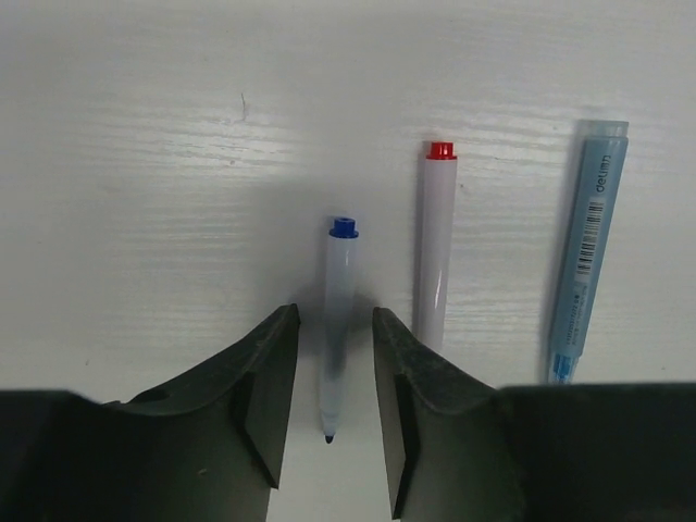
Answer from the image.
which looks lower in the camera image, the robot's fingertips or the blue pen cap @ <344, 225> In the camera image, the robot's fingertips appear lower than the blue pen cap @ <344, 225>.
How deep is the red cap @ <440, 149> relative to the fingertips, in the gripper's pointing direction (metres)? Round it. Roughly 0.03 metres.
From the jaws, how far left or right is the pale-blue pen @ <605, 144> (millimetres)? 84 millimetres right, approximately.
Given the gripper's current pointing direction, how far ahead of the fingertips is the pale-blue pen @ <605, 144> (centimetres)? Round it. Something like 3 centimetres.
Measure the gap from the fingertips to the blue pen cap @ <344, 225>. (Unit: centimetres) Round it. 3 centimetres away.
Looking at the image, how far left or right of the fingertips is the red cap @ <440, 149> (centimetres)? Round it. 3 centimetres right.
